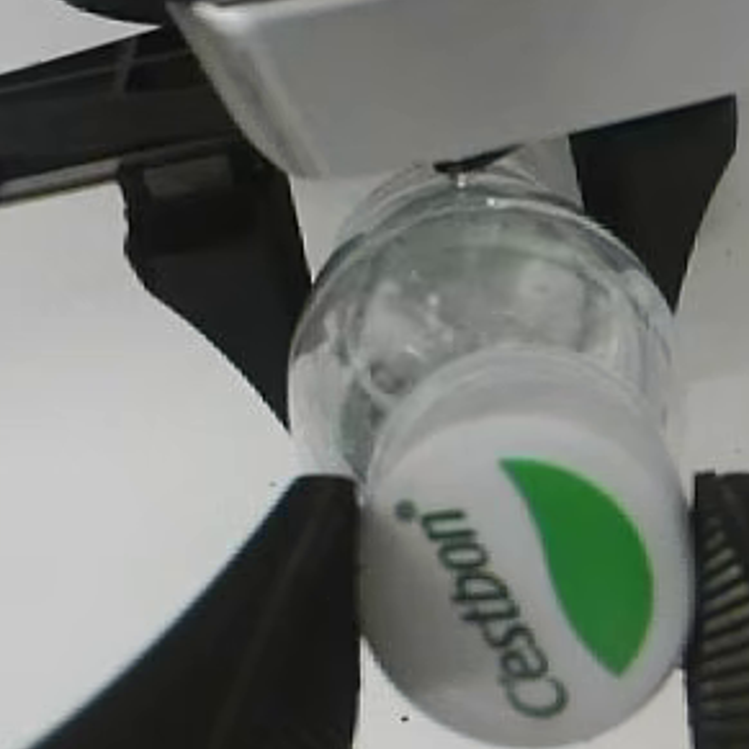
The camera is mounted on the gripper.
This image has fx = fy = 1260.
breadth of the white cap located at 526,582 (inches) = 1.1
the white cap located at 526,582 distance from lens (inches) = 4.3
